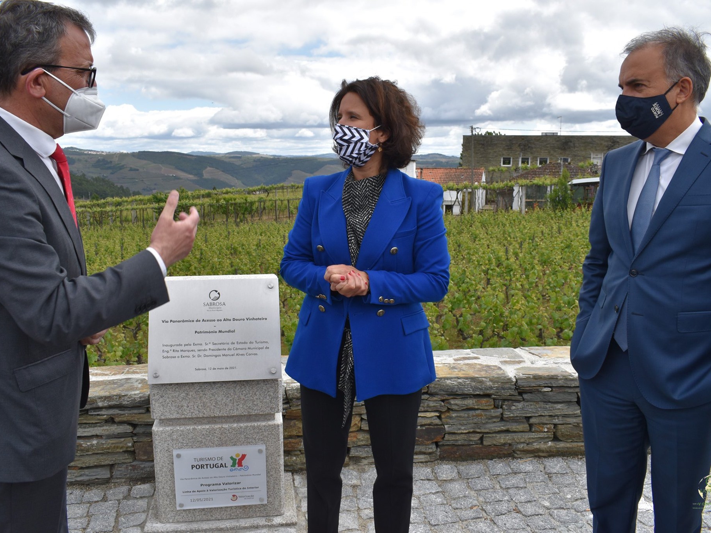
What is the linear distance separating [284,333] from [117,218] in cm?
3380

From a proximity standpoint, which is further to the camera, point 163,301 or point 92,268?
point 92,268

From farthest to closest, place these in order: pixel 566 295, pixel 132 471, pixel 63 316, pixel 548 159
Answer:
pixel 548 159 → pixel 566 295 → pixel 132 471 → pixel 63 316

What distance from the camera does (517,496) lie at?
3.30 m

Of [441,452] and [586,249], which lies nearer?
[441,452]

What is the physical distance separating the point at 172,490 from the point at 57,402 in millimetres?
1509

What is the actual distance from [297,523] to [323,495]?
0.71m

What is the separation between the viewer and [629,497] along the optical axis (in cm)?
231

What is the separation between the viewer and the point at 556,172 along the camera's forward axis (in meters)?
39.9

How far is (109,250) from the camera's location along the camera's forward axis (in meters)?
15.8

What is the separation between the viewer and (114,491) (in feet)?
11.2

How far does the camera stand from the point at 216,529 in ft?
9.92

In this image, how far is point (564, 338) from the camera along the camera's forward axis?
18.4 feet

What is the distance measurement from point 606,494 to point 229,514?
6.29 feet

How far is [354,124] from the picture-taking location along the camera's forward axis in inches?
94.8

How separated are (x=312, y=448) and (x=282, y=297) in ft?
17.3

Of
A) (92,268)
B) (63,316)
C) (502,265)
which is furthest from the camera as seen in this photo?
(92,268)

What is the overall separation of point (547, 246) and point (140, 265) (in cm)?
1032

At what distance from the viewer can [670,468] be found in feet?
6.89

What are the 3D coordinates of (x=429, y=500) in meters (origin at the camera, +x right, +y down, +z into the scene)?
(0.43, 1.36, 3.27)

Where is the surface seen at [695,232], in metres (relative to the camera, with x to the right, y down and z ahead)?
(1.20, -0.12, 2.00)

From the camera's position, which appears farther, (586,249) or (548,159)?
(548,159)

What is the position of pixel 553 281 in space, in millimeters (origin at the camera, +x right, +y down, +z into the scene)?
(2521, 191, 7183)
